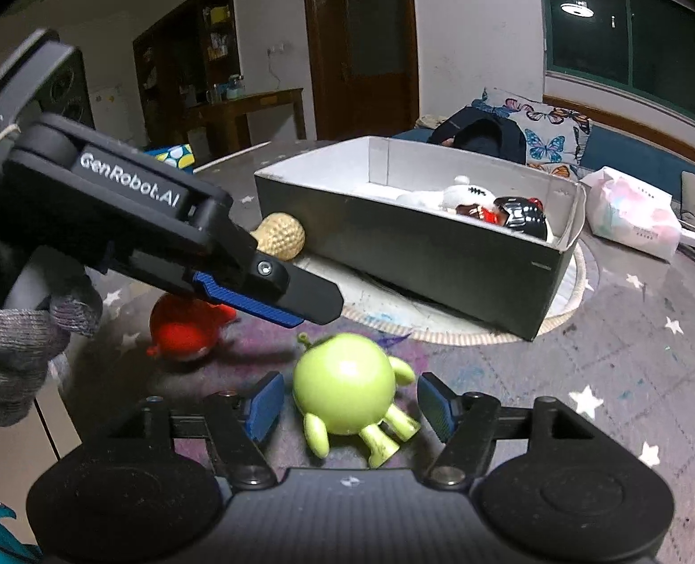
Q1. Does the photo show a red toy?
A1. yep

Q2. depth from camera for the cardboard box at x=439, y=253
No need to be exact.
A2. 22 cm

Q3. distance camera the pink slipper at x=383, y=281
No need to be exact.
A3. no pink slipper in view

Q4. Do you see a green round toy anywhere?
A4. yep

